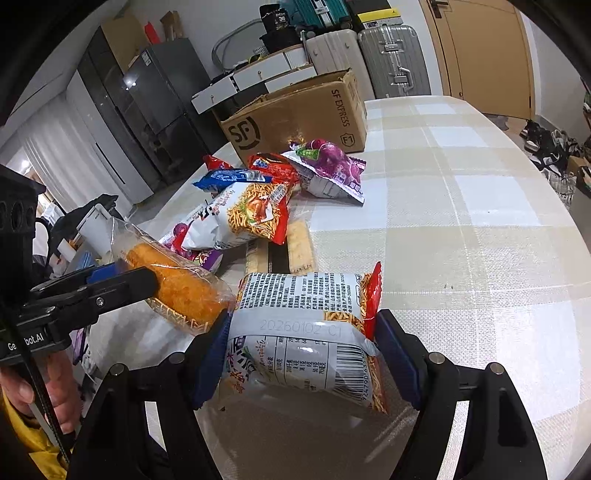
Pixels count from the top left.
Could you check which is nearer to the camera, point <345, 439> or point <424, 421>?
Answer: Point <424, 421>.
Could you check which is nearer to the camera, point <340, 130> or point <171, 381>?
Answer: Point <171, 381>.
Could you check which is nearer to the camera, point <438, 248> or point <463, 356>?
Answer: Point <463, 356>.
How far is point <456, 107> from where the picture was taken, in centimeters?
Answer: 28.4 centimeters.
